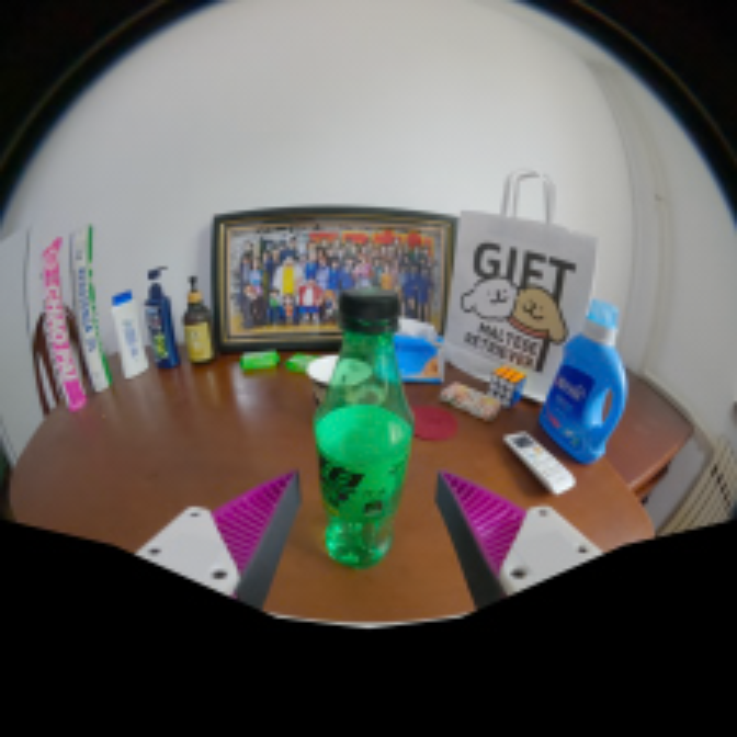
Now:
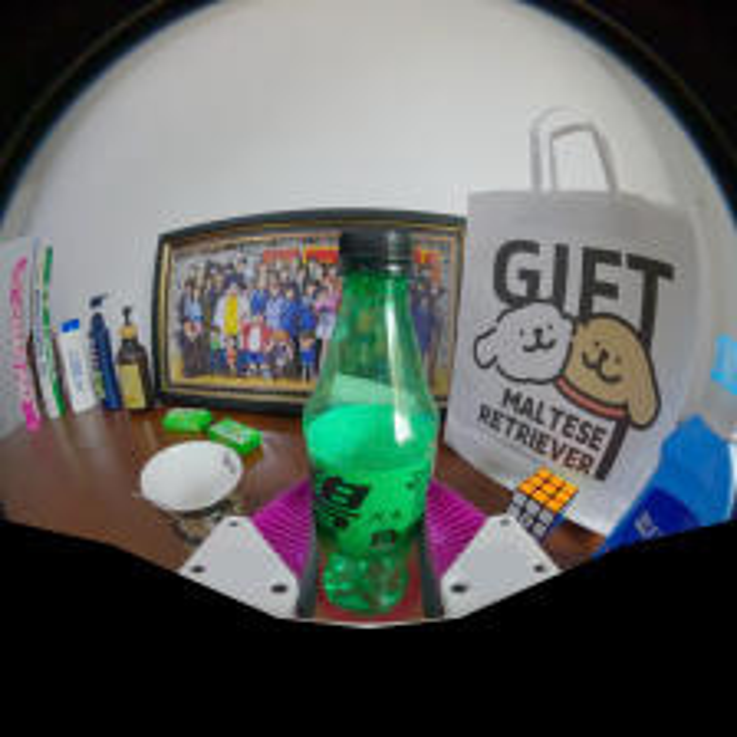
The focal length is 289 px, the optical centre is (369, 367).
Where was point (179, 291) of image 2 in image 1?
[234, 262]
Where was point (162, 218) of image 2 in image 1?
[205, 200]
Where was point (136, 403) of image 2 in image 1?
[204, 355]
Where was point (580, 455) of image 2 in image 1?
[525, 358]
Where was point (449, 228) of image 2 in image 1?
[441, 223]
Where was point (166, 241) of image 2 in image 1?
[221, 222]
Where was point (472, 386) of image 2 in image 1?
[460, 322]
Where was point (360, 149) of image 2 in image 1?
[377, 157]
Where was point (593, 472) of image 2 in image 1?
[534, 367]
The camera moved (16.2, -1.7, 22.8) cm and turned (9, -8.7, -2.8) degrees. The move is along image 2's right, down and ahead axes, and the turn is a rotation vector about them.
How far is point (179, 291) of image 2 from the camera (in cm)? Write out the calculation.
Same point in image 1: (234, 262)
Lens distortion: too large to triangulate
Depth by eye ~ 46.5 cm
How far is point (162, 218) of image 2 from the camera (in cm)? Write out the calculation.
Same point in image 1: (205, 200)
Lens distortion: too large to triangulate
Depth by eye ~ 46.6 cm
